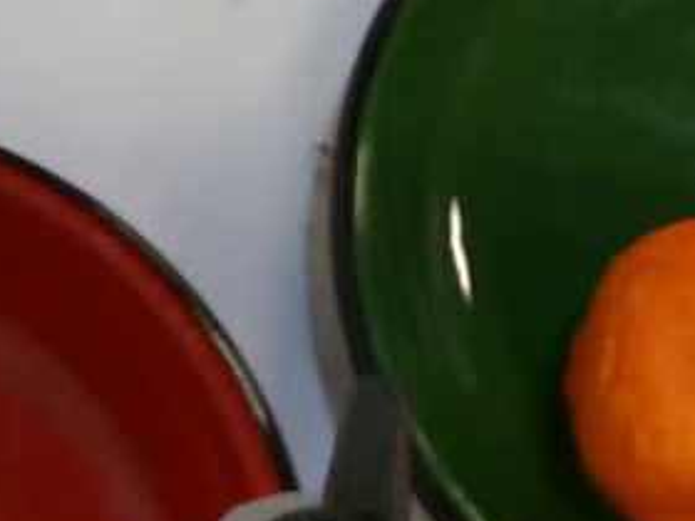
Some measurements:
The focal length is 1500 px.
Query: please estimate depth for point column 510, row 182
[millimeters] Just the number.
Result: 343
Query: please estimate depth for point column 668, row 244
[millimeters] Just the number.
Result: 296
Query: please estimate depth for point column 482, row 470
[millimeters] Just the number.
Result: 313
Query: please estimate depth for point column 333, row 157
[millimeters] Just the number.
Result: 323
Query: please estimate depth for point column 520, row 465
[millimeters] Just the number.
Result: 321
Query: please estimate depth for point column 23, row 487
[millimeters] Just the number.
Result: 325
